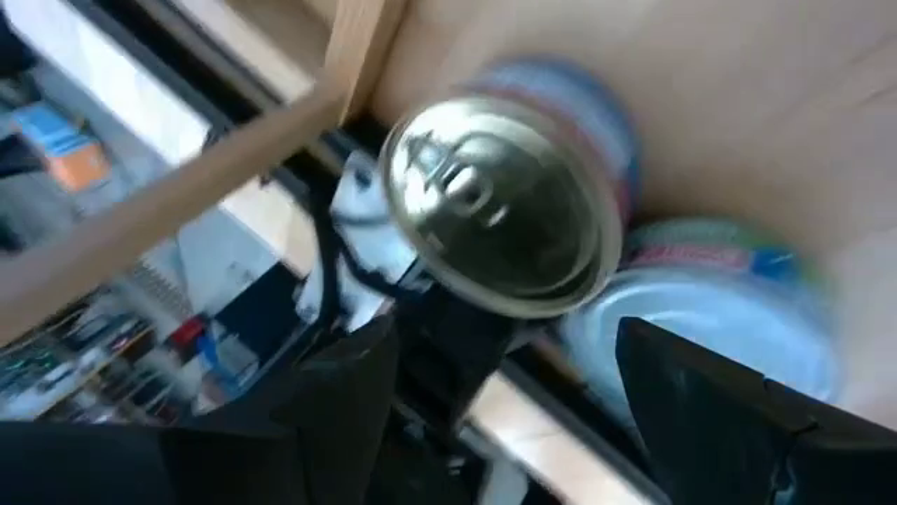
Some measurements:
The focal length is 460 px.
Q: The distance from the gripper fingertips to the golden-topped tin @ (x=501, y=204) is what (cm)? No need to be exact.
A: 5 centimetres.
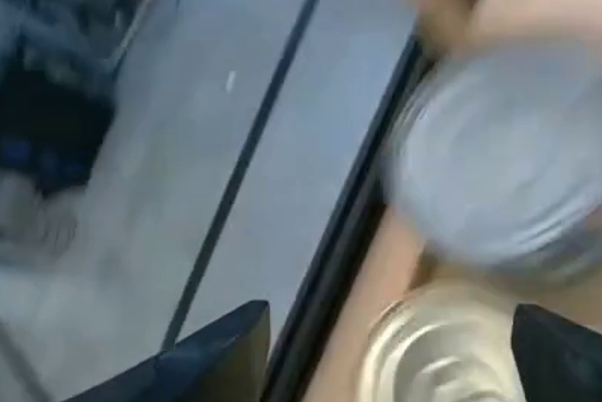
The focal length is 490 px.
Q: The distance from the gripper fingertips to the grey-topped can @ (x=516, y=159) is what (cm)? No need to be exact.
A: 8 centimetres.
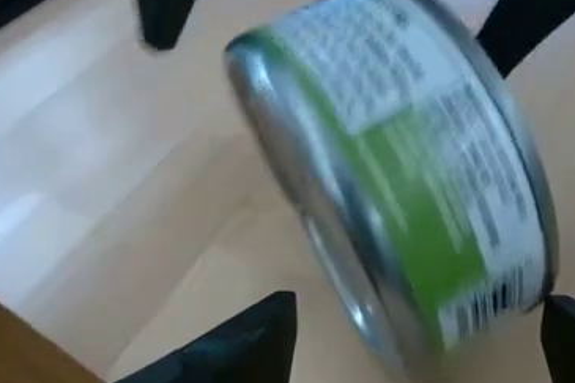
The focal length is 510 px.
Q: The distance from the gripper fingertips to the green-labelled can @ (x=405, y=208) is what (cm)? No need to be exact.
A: 4 centimetres.
